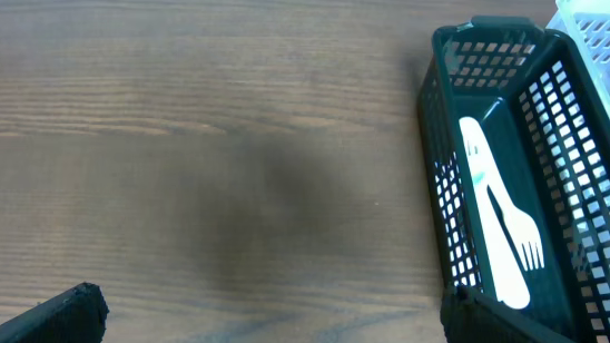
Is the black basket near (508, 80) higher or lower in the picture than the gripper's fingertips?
higher
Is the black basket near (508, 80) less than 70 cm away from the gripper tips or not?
yes
